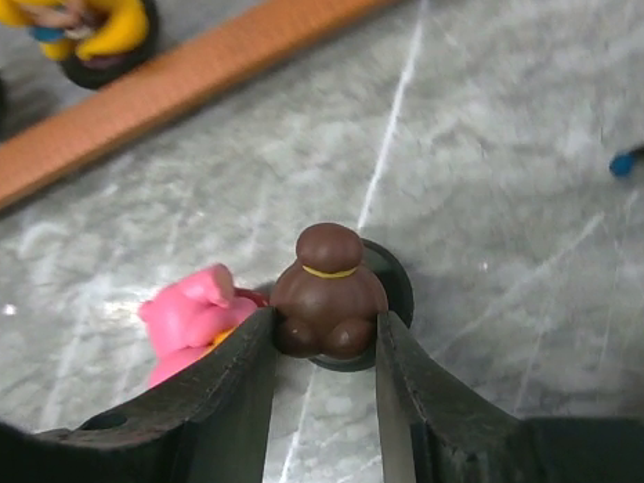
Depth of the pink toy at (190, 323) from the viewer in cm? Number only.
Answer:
18
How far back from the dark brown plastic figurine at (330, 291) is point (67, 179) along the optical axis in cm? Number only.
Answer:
11
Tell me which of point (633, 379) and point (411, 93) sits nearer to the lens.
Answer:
point (633, 379)
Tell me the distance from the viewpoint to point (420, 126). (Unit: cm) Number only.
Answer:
21
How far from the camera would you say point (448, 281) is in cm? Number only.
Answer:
20
